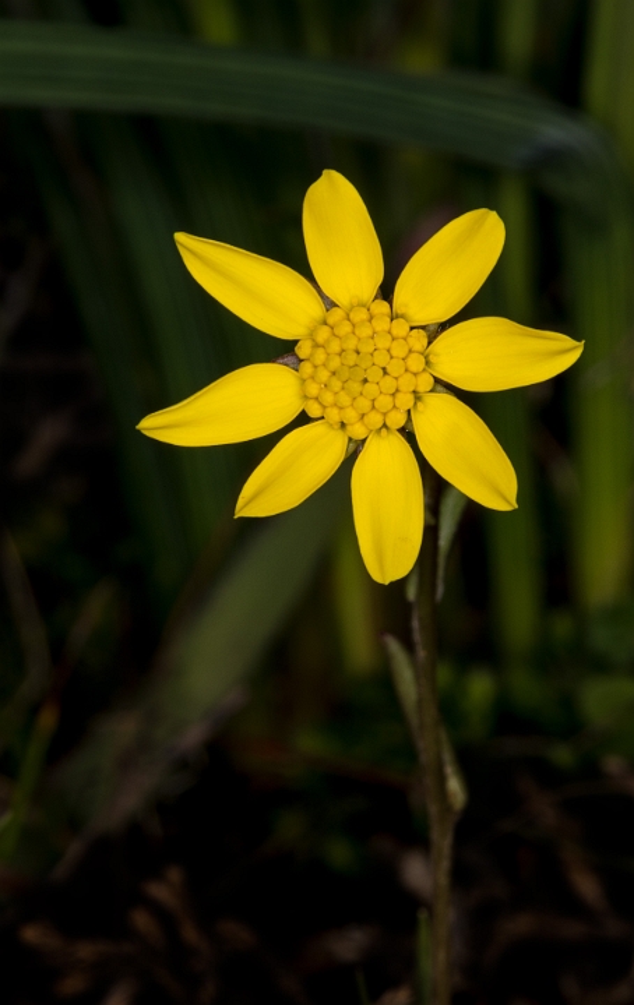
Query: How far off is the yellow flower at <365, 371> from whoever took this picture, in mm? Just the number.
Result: 92
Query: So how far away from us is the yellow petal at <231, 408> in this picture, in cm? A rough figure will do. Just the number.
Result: 9
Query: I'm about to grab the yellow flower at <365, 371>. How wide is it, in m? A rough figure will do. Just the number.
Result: 0.02
